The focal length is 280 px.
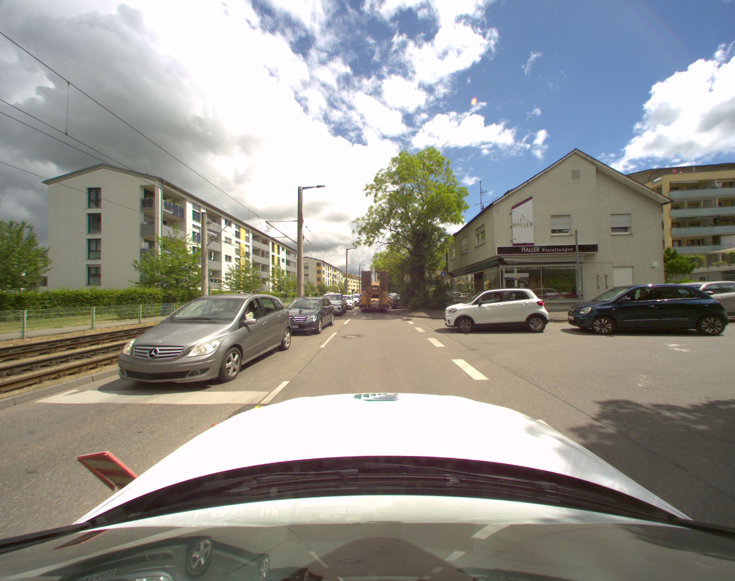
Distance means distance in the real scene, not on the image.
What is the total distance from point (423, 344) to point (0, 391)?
28.9ft

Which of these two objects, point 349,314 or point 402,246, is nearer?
point 349,314

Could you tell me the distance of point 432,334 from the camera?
10121 millimetres

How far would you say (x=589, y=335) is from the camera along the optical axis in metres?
8.59

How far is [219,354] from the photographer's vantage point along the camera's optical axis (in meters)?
4.72

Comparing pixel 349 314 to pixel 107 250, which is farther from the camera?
pixel 107 250

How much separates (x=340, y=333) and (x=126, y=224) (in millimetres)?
32183

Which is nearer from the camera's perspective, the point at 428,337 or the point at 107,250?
the point at 428,337

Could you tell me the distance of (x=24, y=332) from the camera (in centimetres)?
1270

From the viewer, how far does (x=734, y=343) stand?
6648 mm

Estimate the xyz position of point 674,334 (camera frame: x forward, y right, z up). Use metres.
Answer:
(8.21, 9.02, -1.33)

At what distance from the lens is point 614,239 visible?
1667 cm

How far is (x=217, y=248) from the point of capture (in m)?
39.8

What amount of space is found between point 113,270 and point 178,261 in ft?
39.4

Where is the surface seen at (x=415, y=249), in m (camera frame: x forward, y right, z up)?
(22.46, 3.53, 3.15)

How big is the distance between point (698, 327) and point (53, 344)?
21.1 metres

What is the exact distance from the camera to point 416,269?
23073mm

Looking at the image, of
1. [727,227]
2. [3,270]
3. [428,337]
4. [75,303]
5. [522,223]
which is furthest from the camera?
[727,227]

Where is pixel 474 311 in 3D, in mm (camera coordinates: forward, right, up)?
(10049, 3715, -796)

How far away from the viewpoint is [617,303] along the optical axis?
8590 millimetres

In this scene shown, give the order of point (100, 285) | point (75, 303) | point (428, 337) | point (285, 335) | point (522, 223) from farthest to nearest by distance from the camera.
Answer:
point (100, 285)
point (75, 303)
point (522, 223)
point (428, 337)
point (285, 335)

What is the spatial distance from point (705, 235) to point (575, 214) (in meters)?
45.7

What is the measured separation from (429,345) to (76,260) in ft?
131
